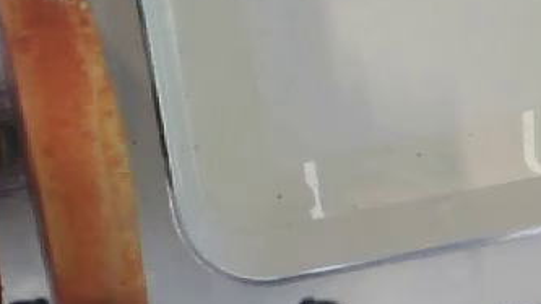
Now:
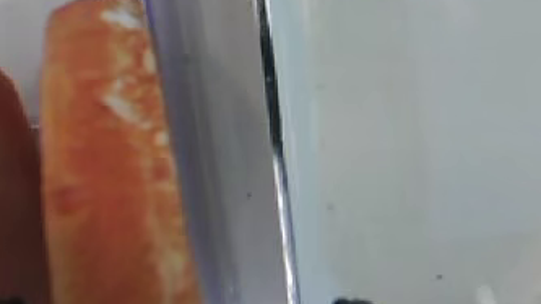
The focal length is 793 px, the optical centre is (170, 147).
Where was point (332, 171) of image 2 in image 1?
[195, 118]
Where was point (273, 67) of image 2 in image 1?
[147, 37]
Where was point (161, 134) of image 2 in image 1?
[82, 4]
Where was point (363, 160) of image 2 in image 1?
[217, 107]
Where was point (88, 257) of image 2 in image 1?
[42, 73]
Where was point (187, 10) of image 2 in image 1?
out of view
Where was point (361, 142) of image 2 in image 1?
[215, 94]
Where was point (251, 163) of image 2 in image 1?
[135, 114]
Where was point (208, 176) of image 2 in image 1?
hidden
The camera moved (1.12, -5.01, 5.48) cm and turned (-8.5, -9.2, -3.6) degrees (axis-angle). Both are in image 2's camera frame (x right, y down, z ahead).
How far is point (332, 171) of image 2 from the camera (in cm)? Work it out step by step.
Same point in image 1: (195, 118)
Lens distortion: small
With the camera's turn undone = (195, 118) rotated by (8.5, 9.2, 3.6) degrees = (332, 3)
Parallax in y = 3 - 171 = -168 px
Pixels from centre = 3 - 147 = -144 px
Depth = (focal length * move down - pixels from centre * move ahead) / parallax = (793 * (-5.01) - (-144) * 5.48) / (-168) = (-3972.93 - (-789.12)) / (-168) = -3183.81 / (-168) = 19.0 cm
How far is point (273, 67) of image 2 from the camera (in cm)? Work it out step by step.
Same point in image 1: (147, 37)
Lens distortion: small
With the camera's turn undone = (147, 37) rotated by (8.5, 9.2, 3.6) degrees = (288, -85)
Parallax in y = -85 - 67 = -152 px
Pixels from centre = -85 - 147 = -232 px
Depth = (focal length * move down - pixels from centre * move ahead) / parallax = (793 * (-5.01) - (-232) * 5.48) / (-152) = (-3972.93 - (-1271.36)) / (-152) = -2701.57 / (-152) = 17.8 cm
